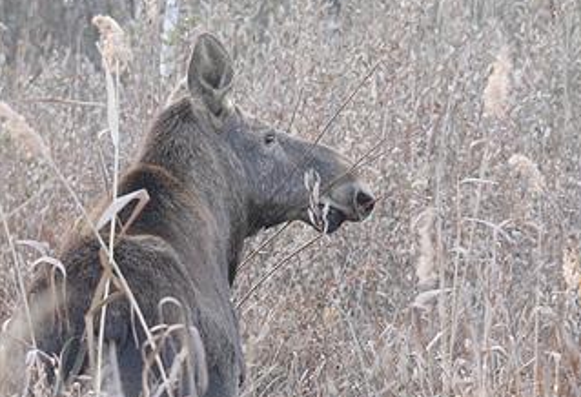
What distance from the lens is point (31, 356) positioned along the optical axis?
7552 mm

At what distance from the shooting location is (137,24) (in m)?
18.9

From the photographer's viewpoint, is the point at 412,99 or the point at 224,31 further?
the point at 224,31

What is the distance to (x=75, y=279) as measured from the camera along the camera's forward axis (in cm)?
979

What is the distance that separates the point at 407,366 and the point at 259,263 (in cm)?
392

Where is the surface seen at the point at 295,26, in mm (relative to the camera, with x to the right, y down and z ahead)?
(28, -882, 17604)

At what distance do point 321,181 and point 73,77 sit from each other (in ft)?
28.7

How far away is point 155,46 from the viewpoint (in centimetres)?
1715

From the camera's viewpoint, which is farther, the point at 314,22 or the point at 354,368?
the point at 314,22

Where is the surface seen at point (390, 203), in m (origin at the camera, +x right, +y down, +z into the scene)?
(0.41, 0.02, 14.05)

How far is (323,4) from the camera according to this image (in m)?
18.9

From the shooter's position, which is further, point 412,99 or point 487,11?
point 487,11

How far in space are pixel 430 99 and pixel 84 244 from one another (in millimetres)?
5158

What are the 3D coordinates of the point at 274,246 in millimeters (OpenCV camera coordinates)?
(-70, 205, 14624)

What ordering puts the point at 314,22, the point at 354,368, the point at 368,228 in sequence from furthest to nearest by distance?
the point at 314,22, the point at 368,228, the point at 354,368

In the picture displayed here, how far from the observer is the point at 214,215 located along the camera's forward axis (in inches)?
468

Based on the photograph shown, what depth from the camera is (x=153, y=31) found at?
17.0m

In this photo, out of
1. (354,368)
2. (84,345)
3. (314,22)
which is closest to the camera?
(84,345)

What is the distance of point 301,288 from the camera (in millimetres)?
13319

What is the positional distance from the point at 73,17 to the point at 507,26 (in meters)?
8.79

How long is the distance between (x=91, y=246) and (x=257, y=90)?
605cm

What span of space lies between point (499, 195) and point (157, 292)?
13.5 feet

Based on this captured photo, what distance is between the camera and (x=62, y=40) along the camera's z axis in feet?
106
